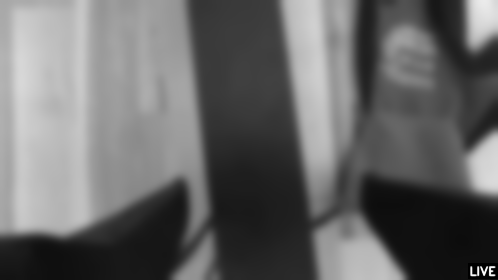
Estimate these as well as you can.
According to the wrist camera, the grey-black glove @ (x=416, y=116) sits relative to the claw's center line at 0.013m up.
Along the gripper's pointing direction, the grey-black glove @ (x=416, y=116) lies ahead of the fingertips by 0.068m.
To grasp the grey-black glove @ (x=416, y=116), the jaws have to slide right.
